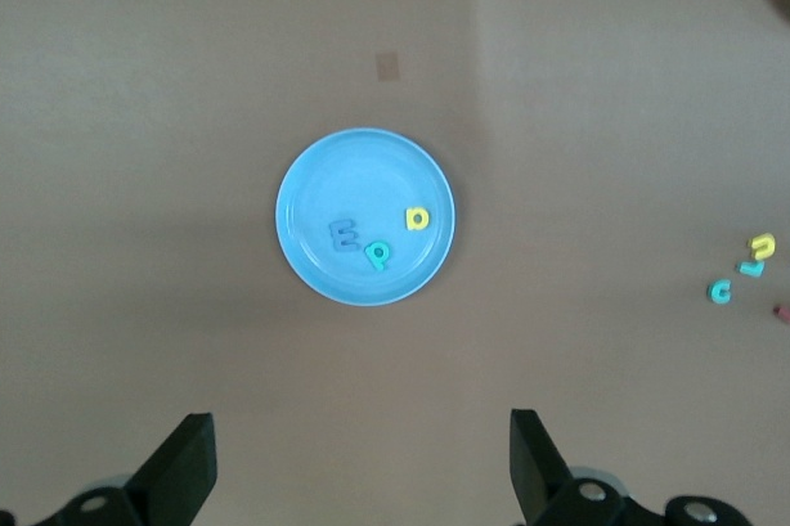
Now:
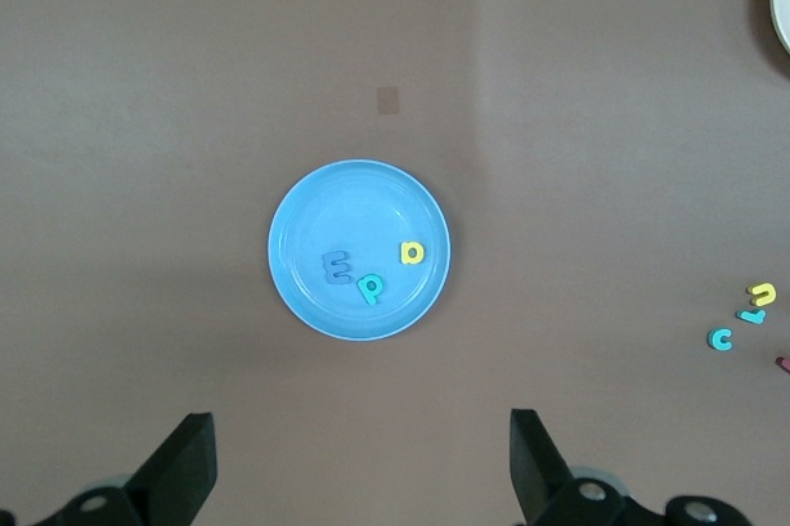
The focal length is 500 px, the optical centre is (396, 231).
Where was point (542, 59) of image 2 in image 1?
[543, 18]
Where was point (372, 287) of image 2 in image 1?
[379, 253]
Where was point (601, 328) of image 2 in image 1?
[603, 285]
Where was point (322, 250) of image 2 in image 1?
[329, 219]
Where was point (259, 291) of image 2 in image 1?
[268, 261]
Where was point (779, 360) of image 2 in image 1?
[776, 310]
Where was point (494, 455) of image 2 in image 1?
[501, 408]
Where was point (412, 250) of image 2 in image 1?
[417, 216]
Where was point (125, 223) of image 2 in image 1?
[133, 199]
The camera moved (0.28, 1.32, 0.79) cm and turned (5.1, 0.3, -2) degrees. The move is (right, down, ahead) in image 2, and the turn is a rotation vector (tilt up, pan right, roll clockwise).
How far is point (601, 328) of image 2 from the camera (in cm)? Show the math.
Match in image 1: (603, 285)
Lens distortion: small
Corrected for the turn = (603, 285) rotated by (-5.1, -0.3, 2) degrees = (600, 338)
Shift in y = 338 - 328 = 10 px
Pixels from centre = 338 - 231 = 107 px
Depth = (focal length * move down - pixels from centre * move ahead) / shift = (500 * 1.32 - 107 * 0.79) / 10 = (660 - 84.53) / 10 = 575.47 / 10 = 57.5 cm
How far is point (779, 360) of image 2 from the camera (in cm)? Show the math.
Match in image 1: (776, 310)
Lens distortion: small
Corrected for the turn = (776, 310) rotated by (-5.1, -0.3, 2) degrees = (775, 369)
Shift in y = 369 - 360 = 9 px, too small to triangulate
Depth ~ 56.3 cm
